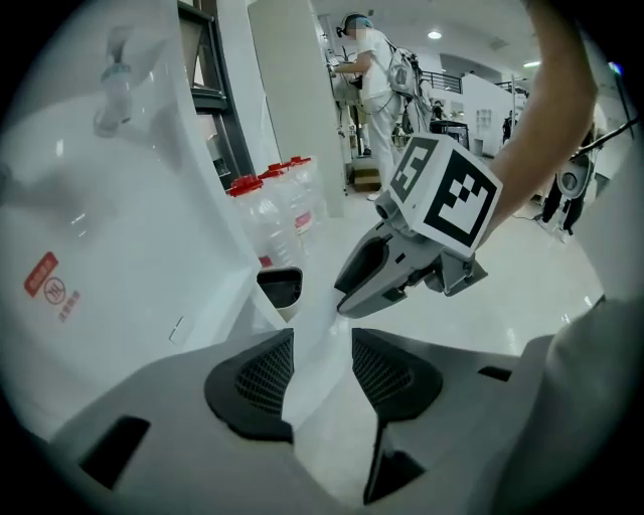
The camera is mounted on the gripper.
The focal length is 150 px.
nearer of the spot at x=195, y=306 and the spot at x=253, y=151 ... the spot at x=195, y=306
depth of the spot at x=451, y=170 ... 6.7 cm
the spot at x=326, y=215 distance from viewpoint ... 110.3 cm
range to the spot at x=297, y=297 ... 49.8 cm
the spot at x=283, y=175 distance from viewpoint ... 68.4 cm
the spot at x=444, y=319 to the spot at x=326, y=215 dist ... 94.3 cm
